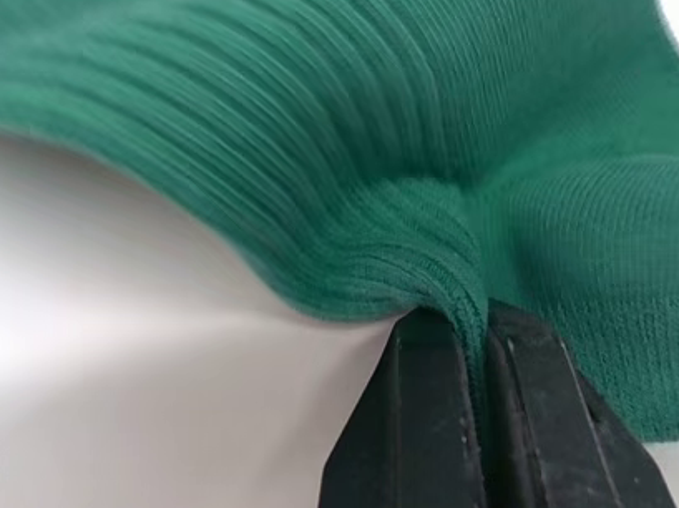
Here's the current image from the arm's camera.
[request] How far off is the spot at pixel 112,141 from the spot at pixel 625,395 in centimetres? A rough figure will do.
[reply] 7 centimeters
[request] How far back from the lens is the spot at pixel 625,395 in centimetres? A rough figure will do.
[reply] 9 centimeters
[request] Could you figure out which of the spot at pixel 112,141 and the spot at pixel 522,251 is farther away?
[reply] the spot at pixel 522,251
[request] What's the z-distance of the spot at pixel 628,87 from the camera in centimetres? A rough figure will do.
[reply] 12 centimeters
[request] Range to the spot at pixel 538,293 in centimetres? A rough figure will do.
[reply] 10 centimeters
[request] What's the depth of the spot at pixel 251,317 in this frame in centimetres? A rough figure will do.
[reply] 10 centimeters
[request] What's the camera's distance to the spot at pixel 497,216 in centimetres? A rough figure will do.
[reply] 10 centimeters
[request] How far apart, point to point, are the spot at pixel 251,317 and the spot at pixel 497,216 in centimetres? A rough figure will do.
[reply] 4 centimeters
